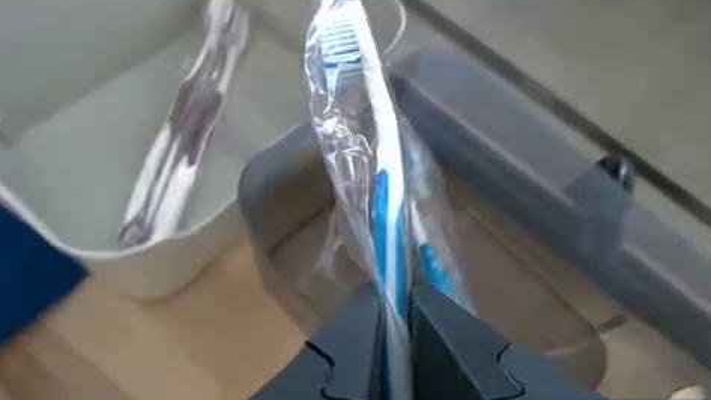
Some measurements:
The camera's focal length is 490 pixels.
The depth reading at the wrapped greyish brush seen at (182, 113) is 26.9 cm.
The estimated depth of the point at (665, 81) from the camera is 175.7 cm.
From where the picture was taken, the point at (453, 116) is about 24.9 cm away.
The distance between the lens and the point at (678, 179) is 153.4 cm.
